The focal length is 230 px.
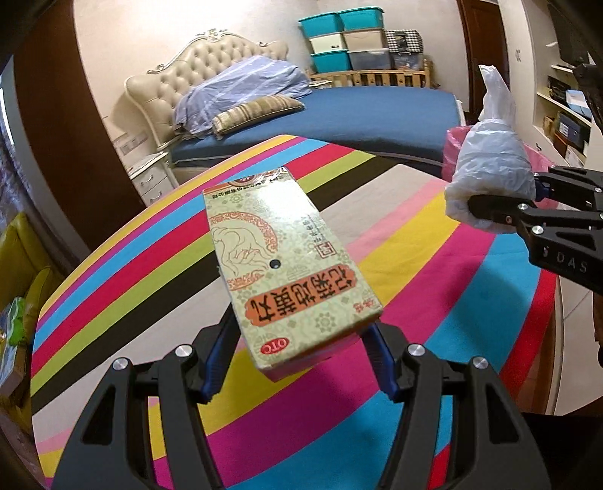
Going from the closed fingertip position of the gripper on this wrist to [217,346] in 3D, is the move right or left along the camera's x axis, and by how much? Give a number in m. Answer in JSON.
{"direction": "left", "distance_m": 0.032}

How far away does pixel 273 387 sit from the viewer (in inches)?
5.15

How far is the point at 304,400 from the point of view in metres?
0.12

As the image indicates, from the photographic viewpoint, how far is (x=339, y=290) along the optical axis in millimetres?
86

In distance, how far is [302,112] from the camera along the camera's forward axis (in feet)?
3.97

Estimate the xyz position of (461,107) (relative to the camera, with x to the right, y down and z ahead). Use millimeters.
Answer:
(1310, -1132, 1305)

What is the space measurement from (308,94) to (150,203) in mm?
1615

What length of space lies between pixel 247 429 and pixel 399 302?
137 mm

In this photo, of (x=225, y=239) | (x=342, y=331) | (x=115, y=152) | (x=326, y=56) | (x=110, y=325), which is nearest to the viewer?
(x=342, y=331)

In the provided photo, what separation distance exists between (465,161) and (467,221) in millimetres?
44

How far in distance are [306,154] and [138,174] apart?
142.8 centimetres

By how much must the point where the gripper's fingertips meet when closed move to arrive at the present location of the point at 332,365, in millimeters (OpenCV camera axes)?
(20, 42, 4)

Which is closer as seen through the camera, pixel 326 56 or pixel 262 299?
pixel 262 299

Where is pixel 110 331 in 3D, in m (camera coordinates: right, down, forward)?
(-0.221, 0.099, 0.188)

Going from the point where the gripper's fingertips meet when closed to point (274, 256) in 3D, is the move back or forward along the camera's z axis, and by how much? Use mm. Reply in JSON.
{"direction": "back", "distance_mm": 36}

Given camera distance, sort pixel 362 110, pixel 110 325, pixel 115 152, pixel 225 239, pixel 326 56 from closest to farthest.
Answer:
pixel 225 239
pixel 110 325
pixel 115 152
pixel 362 110
pixel 326 56

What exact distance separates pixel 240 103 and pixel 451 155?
1.57 meters

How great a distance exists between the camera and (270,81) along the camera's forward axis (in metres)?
1.53

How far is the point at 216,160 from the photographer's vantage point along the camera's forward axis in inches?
50.99

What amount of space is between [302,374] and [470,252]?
174 millimetres

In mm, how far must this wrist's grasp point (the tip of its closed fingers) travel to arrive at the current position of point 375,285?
70

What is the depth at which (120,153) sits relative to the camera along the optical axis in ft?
4.28

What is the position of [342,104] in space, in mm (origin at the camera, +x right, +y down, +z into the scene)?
(250, -856, 1202)

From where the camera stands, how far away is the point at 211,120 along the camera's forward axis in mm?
1341

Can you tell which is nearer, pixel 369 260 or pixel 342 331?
pixel 342 331

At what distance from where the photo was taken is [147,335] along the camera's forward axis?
17.7 cm

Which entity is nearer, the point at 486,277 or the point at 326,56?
the point at 486,277
